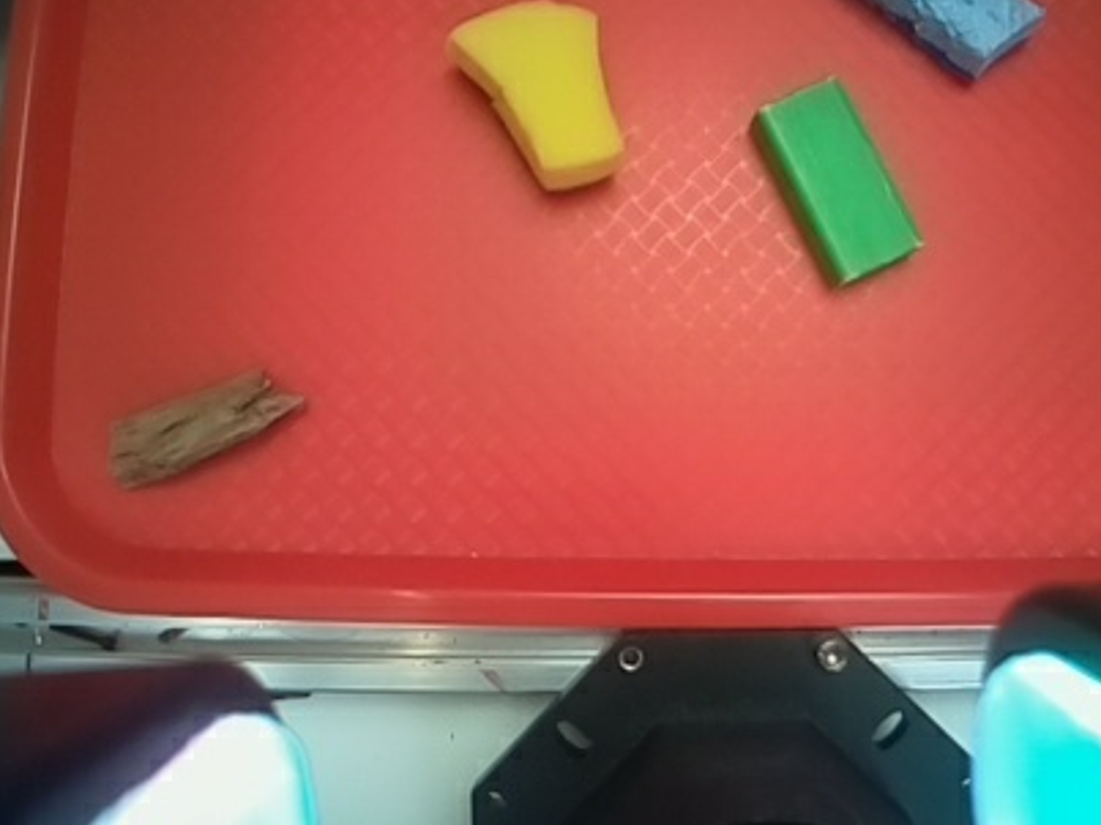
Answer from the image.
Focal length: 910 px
Input: Would pulling the yellow sponge toward the green block at x=831, y=181 mean dragging it to the right in the image? Return JSON.
Output: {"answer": "yes"}
Input: If the aim is to nudge the wood chip at x=203, y=430 so it ends up nearer the yellow sponge, should the gripper contact the wood chip at x=203, y=430 on its right or left side from the camera's perspective? Return JSON.
Output: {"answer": "left"}
Input: Suppose the image is cut in two down the middle and only the right piece is saved. Is the wood chip at x=203, y=430 in the saved piece? Return JSON.
Output: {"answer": "no"}
